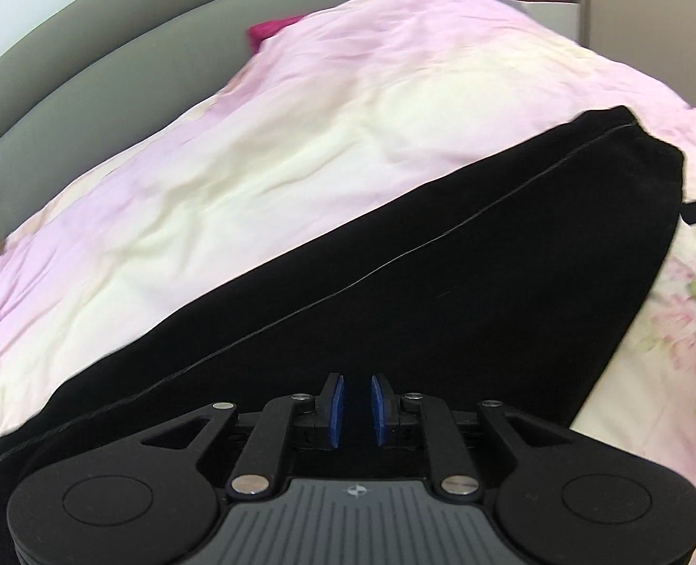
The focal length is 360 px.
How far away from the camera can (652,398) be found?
175mm

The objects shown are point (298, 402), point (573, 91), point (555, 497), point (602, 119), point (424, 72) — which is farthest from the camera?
point (424, 72)

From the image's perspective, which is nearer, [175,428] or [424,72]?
[175,428]

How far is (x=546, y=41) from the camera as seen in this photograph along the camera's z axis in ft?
1.787

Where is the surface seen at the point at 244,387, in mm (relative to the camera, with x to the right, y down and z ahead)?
(-78, 78, 248)

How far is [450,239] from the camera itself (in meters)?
0.287

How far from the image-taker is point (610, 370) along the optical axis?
7.90 inches

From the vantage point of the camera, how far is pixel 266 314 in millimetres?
275

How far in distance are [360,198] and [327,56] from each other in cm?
31.5

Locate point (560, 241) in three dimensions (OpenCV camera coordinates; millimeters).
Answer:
(182, -37, 265)

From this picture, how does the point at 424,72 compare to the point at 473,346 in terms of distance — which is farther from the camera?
the point at 424,72

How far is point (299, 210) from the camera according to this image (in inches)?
14.43

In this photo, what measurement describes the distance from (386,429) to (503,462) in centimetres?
3.8

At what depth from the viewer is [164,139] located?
0.632 metres

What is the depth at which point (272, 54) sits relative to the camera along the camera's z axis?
57.5cm

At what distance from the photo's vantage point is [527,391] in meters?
0.202

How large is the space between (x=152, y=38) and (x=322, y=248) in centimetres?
86.8

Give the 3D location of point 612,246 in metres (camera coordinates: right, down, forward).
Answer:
(0.235, -0.035, 0.251)

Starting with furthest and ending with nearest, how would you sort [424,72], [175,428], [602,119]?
[424,72] → [602,119] → [175,428]

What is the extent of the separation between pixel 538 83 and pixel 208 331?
1.846 feet

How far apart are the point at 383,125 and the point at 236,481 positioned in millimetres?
466

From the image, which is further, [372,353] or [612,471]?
[372,353]

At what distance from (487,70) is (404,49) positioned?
170mm
